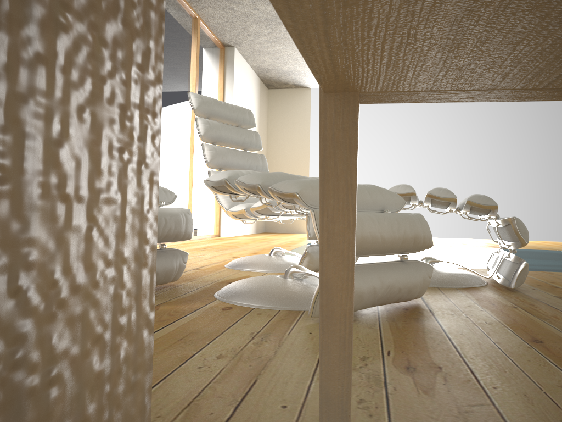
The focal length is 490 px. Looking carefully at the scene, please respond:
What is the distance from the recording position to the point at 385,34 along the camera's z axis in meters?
0.29

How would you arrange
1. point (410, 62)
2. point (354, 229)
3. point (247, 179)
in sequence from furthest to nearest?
point (247, 179) → point (354, 229) → point (410, 62)

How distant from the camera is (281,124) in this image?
8277 millimetres

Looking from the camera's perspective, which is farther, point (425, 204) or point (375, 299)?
point (425, 204)

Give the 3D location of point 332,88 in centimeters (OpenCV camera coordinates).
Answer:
(4, -9, 41)

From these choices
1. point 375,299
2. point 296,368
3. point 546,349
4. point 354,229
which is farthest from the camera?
point 375,299

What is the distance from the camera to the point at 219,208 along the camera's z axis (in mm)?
6191

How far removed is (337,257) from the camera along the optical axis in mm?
433

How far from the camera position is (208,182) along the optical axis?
1.64 meters

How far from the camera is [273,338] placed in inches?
43.9

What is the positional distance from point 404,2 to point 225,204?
234 cm

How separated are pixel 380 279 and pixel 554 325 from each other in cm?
48

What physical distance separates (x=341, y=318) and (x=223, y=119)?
2.58 m

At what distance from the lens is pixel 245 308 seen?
146 centimetres

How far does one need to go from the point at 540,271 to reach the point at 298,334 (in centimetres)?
218

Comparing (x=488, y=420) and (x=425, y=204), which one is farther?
(x=425, y=204)

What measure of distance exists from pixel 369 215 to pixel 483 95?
996mm

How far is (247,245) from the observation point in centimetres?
449

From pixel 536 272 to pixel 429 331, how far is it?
73.6 inches

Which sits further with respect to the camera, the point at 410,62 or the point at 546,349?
the point at 546,349

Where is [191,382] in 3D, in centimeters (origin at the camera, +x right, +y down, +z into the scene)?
(-15, 31, 81)

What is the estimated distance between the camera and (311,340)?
43.5 inches

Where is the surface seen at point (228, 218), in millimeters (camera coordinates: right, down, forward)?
(-674, 287, 6187)
